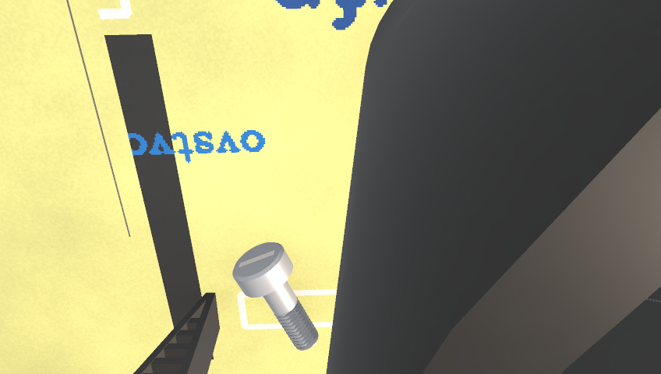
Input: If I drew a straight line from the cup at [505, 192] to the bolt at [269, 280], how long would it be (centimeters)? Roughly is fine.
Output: In the real scene, the cup at [505, 192] and the bolt at [269, 280] are separated by 11 centimeters, point to point.
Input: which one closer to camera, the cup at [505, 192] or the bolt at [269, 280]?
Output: Between the cup at [505, 192] and the bolt at [269, 280], the one closer to the camera is the cup.
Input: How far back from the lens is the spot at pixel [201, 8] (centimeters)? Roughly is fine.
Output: The camera sees the spot at pixel [201, 8] at a depth of 10 centimeters.
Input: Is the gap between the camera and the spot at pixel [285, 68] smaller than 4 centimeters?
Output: No
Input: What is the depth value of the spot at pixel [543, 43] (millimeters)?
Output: The spot at pixel [543, 43] is at a depth of 13 millimeters.
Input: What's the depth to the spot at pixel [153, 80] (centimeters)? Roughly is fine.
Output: The spot at pixel [153, 80] appears at a camera distance of 10 centimeters.
